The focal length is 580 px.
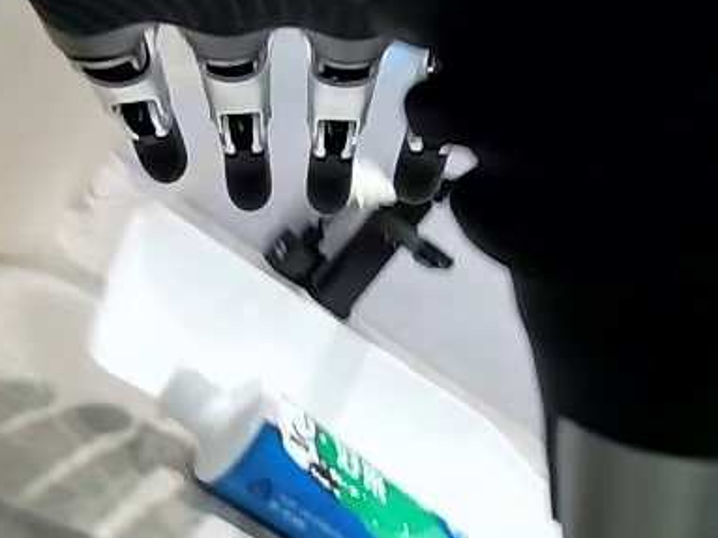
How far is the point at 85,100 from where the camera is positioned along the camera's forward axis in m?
0.25

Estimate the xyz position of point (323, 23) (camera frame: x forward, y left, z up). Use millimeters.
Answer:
(88, 5, 36)

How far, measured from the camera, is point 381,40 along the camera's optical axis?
0.353ft

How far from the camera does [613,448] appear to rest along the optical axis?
0.07m

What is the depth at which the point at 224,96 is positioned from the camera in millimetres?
149

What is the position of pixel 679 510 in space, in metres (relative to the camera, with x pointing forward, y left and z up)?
(0.086, -0.045, -0.034)

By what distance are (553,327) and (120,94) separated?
117 millimetres

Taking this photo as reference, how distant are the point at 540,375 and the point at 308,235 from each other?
60.0 centimetres

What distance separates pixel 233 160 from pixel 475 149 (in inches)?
4.83

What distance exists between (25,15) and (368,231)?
1.411 ft

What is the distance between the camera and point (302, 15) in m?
0.09

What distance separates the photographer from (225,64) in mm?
129

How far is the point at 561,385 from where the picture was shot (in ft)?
0.24

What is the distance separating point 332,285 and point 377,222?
0.276ft

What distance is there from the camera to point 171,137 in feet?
0.55

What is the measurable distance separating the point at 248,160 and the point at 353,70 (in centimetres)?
5.7

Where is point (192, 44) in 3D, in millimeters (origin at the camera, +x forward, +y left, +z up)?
(115, 33, 44)

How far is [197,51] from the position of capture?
12.1 cm
